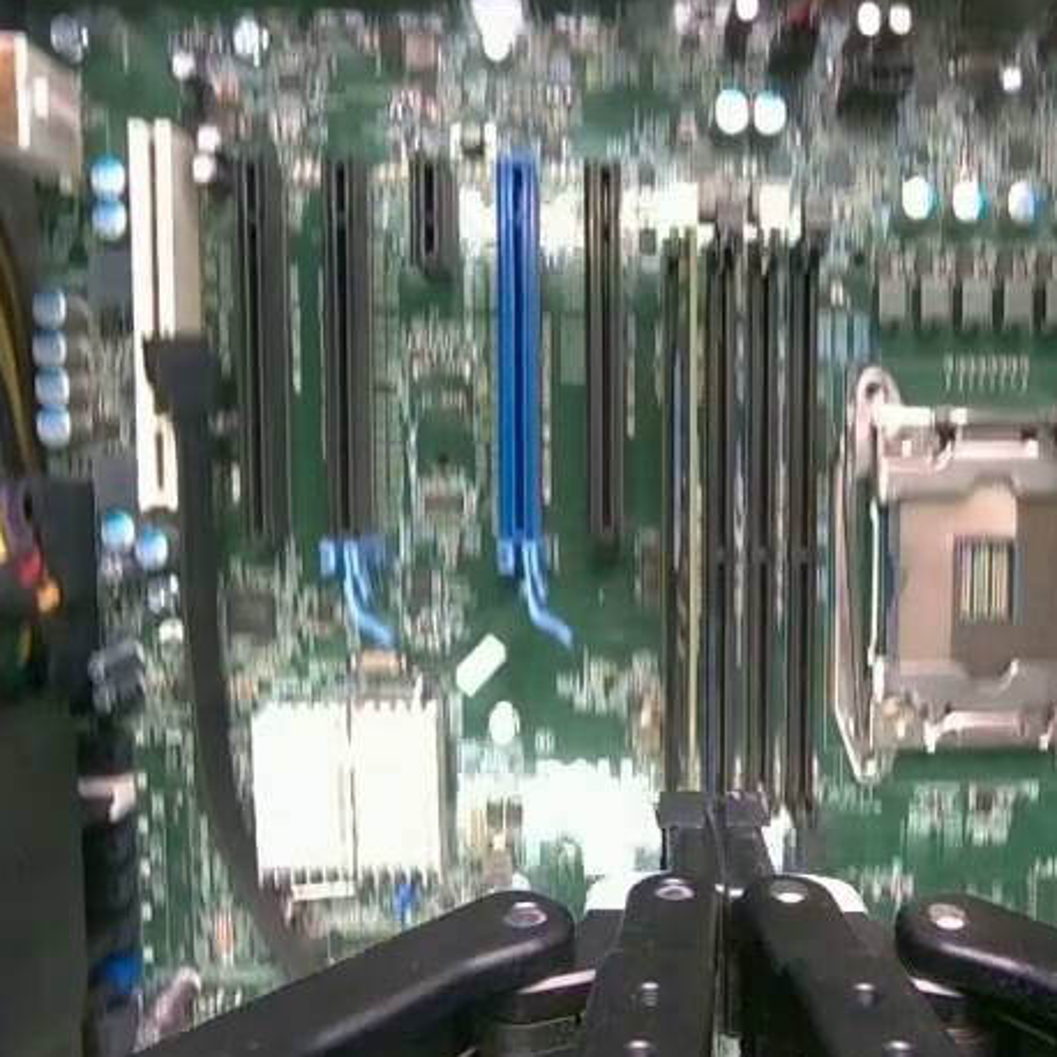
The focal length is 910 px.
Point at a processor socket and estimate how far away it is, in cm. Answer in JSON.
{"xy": [979, 525], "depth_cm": 22.7}
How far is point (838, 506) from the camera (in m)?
0.226
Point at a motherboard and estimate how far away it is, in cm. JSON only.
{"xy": [688, 347], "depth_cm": 22.2}
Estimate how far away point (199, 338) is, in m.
0.203
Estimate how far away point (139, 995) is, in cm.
22.4
